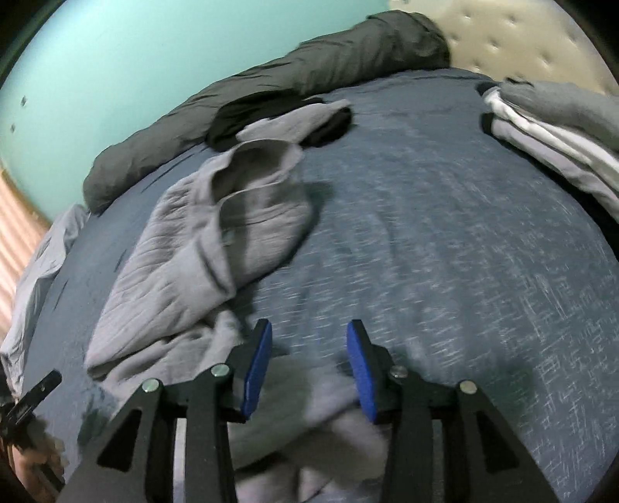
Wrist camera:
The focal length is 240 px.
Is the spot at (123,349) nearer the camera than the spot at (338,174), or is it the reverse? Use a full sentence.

Depth-wise, of the spot at (123,349) and the spot at (338,174), the nearer is the spot at (123,349).

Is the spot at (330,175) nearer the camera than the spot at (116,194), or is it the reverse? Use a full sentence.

Depth-wise, of the spot at (330,175) and the spot at (116,194), the nearer is the spot at (330,175).

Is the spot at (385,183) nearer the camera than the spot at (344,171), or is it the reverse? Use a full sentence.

Depth-wise, of the spot at (385,183) and the spot at (344,171), the nearer is the spot at (385,183).

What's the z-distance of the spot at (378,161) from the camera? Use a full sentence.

In this image, the depth of the spot at (378,161) is roughly 324 mm.

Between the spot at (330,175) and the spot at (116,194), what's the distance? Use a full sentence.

Going straight from the spot at (330,175) to the spot at (116,194) covers 1006 mm.

